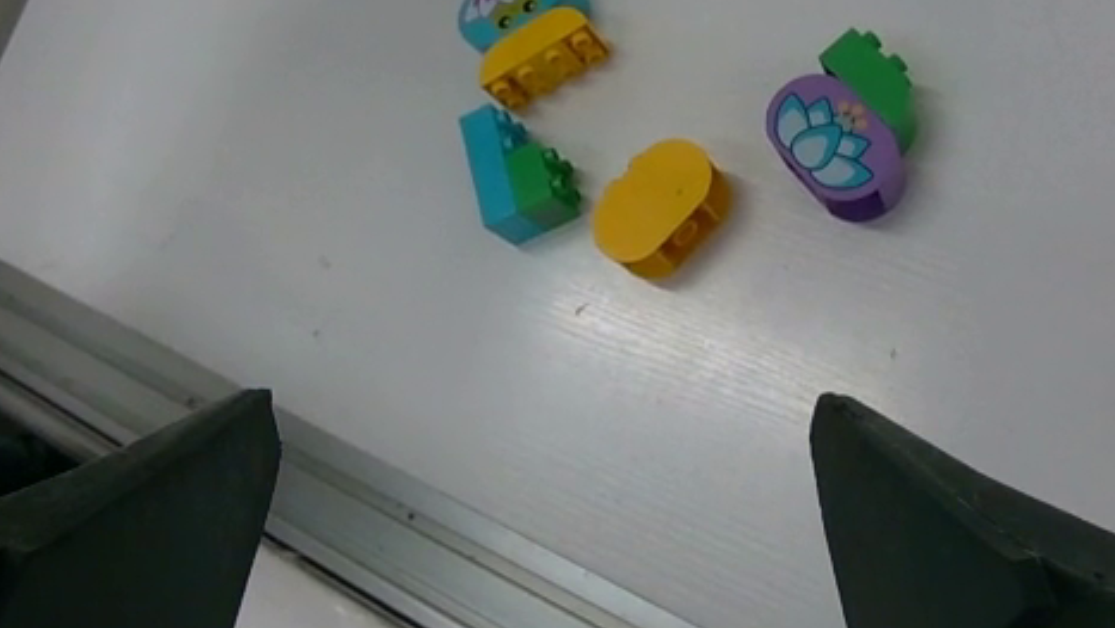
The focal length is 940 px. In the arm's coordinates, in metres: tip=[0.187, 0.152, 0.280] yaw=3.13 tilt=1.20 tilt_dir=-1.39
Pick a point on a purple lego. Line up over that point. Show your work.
Purple lego: at (834, 144)
Spot straight below the gripper: (854, 508)
Gap right in the picture ≈ 0.008 m, ignoring height (the point only appears left of the landing spot because of the viewpoint)
Gap up in the picture ≈ 0.144 m
Picture right, in the arm's axes = (cos(yaw), sin(yaw)) = (cos(3.13), sin(3.13)) = (-1.000, 0.012)
Picture up, in the arm's axes = (-sin(yaw), cos(yaw)) = (-0.012, -1.000)
Move = gap right * picture right + gap up * picture up = 0.008 * (-1.000, 0.012) + 0.144 * (-0.012, -1.000) = (-0.010, -0.144) m
New position = tip + move = (0.187, 0.152) + (-0.010, -0.144) = (0.177, 0.008) m
Distance to move = sqrt((-0.010)^2 + (-0.144)^2) = 0.144 m
Lined up before the move (within 0.02 m)? 0.144 >= 0.02, so no
